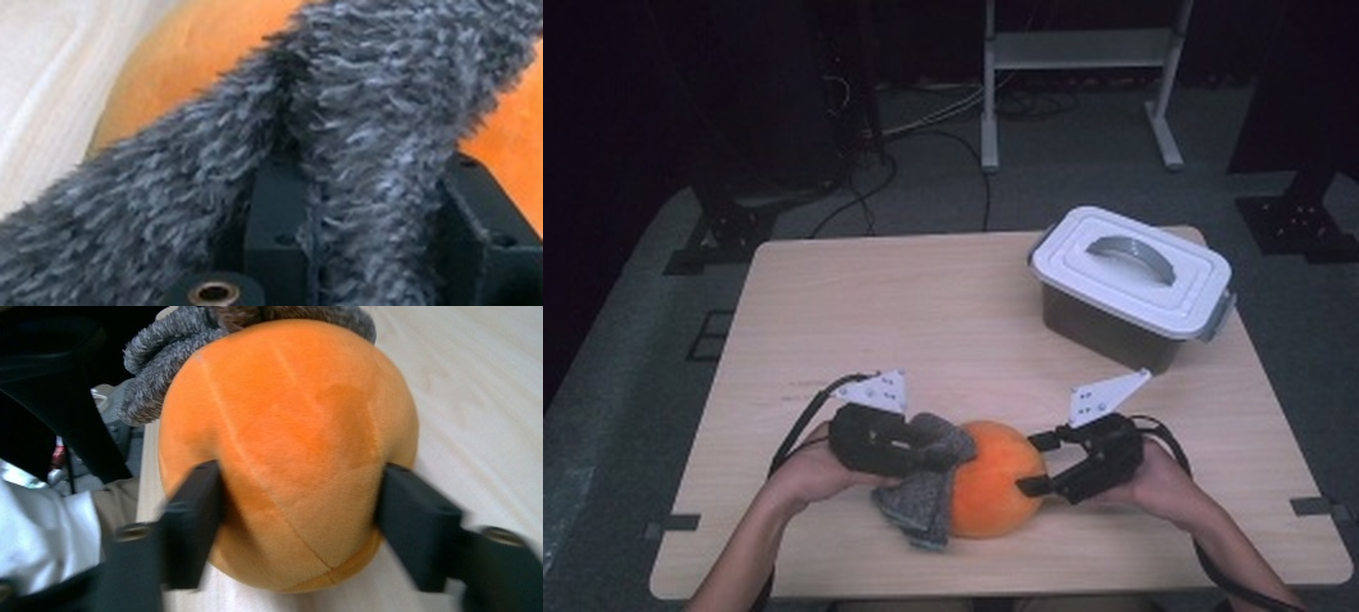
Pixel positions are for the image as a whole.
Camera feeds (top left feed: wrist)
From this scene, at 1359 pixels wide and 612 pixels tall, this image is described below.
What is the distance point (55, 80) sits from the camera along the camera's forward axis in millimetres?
230

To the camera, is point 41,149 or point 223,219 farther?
point 41,149

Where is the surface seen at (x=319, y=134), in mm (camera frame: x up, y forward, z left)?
(3, 93, -7)

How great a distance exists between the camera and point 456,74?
0.10 metres

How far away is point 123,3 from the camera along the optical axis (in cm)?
25.8

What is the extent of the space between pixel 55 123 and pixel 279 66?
0.14 metres

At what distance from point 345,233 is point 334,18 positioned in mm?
36

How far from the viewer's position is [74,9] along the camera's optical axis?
9.89 inches

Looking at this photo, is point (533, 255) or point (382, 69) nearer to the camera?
point (533, 255)

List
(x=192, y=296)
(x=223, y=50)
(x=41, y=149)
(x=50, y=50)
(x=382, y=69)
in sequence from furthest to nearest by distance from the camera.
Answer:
(x=50, y=50), (x=41, y=149), (x=223, y=50), (x=382, y=69), (x=192, y=296)

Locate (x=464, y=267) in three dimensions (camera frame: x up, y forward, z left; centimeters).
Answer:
(-1.5, 7.8, -2.5)

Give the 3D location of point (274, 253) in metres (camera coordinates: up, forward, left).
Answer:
(-0.012, 0.076, 0.000)

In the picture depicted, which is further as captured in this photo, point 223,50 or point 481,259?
point 223,50

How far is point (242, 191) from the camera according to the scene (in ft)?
0.33

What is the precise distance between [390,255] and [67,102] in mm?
170

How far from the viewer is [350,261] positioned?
0.08 meters

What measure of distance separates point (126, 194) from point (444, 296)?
5.0 centimetres

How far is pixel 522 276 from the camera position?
2.87 inches

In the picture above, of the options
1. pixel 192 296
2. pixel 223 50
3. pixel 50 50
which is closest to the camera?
pixel 192 296

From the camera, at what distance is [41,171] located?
20.8 cm

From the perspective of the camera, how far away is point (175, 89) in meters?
0.13
